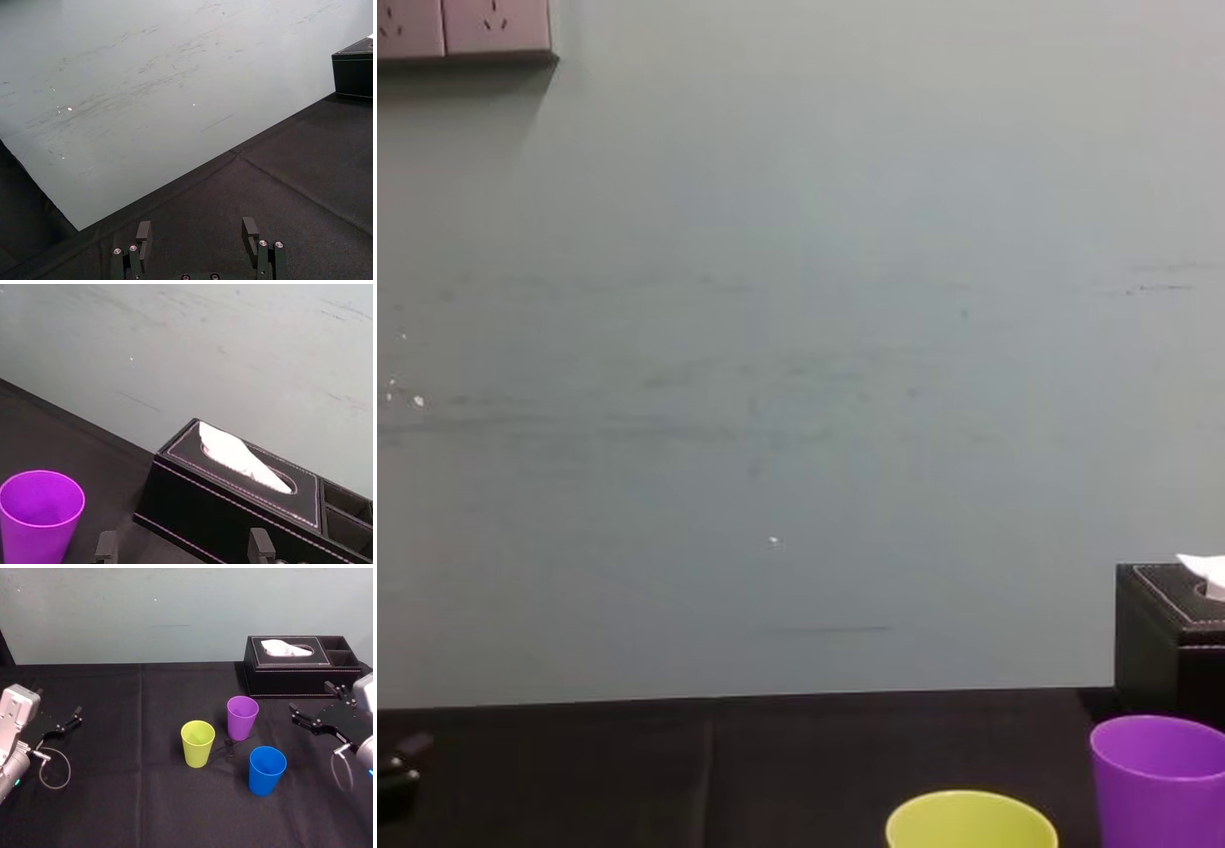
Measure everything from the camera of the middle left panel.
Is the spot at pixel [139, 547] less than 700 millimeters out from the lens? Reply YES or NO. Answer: YES
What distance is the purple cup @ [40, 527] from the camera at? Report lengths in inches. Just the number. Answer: 8.5
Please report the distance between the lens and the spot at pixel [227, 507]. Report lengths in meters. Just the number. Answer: 0.318
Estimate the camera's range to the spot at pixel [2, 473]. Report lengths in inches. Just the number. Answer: 14.1
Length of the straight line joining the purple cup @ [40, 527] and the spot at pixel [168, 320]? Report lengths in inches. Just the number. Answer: 22.2
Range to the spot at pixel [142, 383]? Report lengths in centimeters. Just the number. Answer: 75.9
